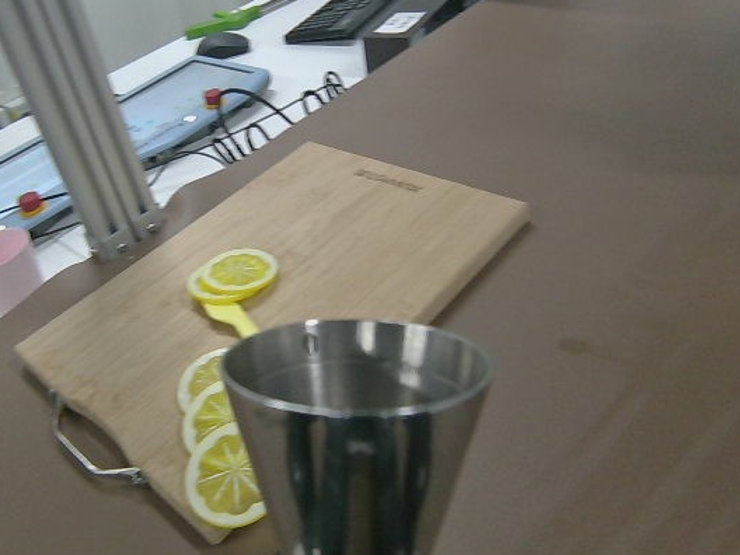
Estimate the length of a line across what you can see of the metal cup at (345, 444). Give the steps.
Actual size ≈ 5.0 cm
Opposite edges: (245, 444), (467, 444)
Size in pixels = 467 − 245 = 222 px
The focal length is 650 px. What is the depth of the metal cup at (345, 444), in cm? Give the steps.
Distance from the camera = focal length × actual size / size in pixels = 650 × 5.0 / 222 = 14.6 cm
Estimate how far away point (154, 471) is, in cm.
37.4
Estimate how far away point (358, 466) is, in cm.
13.3
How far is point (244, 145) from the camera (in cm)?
88.0
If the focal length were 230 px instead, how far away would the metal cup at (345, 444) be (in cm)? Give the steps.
Distance from the camera = focal length × actual size / size in pixels = 230 × 5.0 / 222 = 5.2 cm
